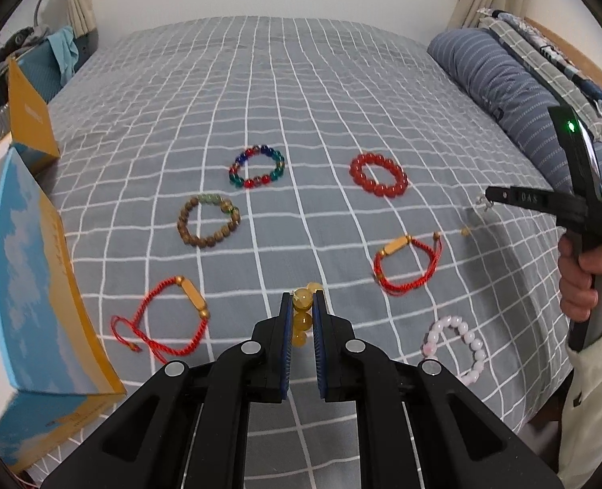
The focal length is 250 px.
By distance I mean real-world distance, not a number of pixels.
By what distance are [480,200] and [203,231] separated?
32.3cm

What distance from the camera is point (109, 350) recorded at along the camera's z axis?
0.139 meters

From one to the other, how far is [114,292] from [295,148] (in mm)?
252

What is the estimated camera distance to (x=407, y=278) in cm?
20.8

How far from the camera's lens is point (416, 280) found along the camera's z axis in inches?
8.05

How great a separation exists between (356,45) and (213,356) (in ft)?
3.084

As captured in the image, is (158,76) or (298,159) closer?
(298,159)

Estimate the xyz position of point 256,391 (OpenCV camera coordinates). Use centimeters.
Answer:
(-1.3, 4.3, 6.1)

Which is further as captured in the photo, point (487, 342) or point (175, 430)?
point (487, 342)

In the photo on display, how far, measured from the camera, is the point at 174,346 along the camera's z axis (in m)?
0.154

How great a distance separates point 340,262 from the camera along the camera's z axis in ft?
0.686

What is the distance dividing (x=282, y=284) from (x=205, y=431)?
154mm

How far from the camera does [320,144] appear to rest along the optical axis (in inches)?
11.76

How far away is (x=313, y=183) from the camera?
0.256 meters

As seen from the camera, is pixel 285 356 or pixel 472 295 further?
pixel 472 295

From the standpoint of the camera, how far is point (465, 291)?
209 mm

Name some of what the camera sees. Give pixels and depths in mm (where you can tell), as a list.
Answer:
- pale pink bead bracelet (457, 347)
- glossy red bead bracelet (379, 174)
- grey quilted bedspread (303, 112): 344 mm
- dull wooden bead bracelet (209, 225)
- multicoloured glass-bead bracelet (256, 166)
- blue-and-yellow cardboard box (31, 283)

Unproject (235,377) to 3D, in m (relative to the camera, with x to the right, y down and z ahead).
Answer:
(-0.018, 0.037, 0.059)
